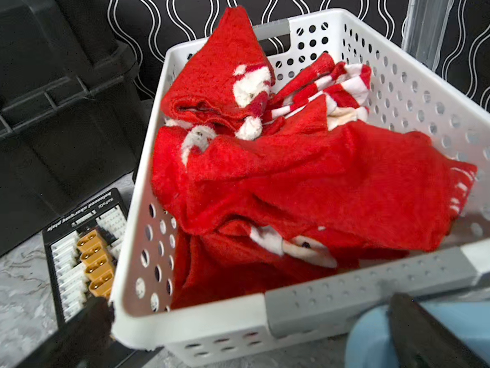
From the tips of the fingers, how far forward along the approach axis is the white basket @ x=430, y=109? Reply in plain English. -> Around 13.6 cm forward.
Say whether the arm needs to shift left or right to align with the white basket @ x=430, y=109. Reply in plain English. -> Right.
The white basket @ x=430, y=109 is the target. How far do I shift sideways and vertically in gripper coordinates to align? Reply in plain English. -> The gripper should go 12.7 cm right and 2.1 cm up.
